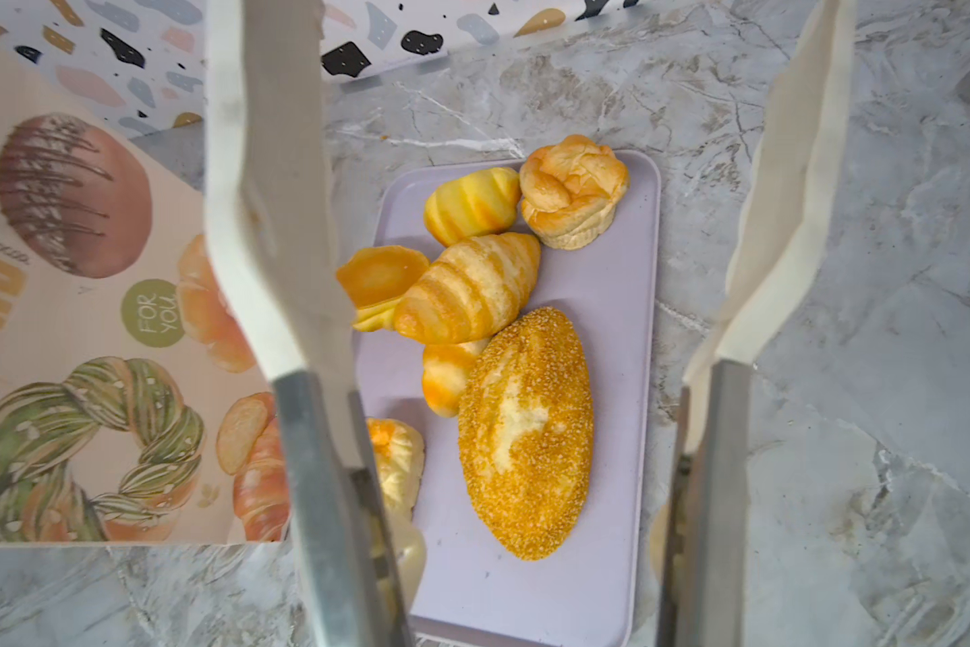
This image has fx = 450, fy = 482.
Prompt: To pick up the plaited pastry @ (573, 173), how wide is it across?
Response: 8.3 cm.

Prompt: Work out how far the round bun @ (74, 195) is from the camera's viewpoint.
Response: 23.0 cm.

